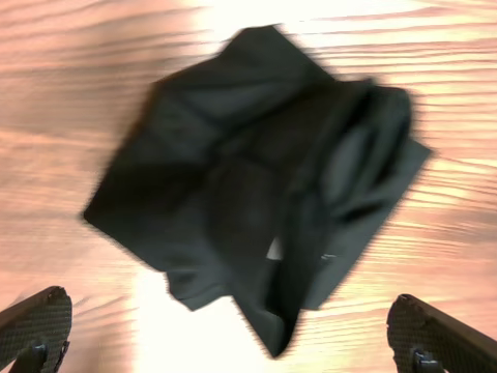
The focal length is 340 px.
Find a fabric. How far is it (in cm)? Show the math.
Pixel: (200, 203)
Edge pixels: (173, 294), (325, 72)
Apparent size = sqrt((325 - 173)**2 + (294 - 72)**2) = 269 px
Real size ~ 23.2 cm
Depth = focal length * real size / apparent size = 340 * 23.2 / 269 = 29.3 cm
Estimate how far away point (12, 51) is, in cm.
24.0
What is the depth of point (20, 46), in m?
0.24
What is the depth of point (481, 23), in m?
0.27
